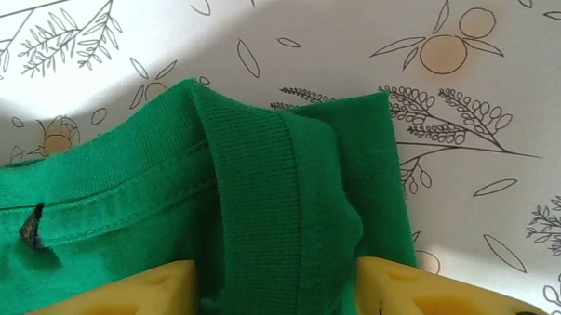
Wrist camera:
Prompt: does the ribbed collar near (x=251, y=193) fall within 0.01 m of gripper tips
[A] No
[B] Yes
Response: [A] No

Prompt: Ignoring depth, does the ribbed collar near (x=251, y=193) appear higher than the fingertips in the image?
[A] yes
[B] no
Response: [A] yes

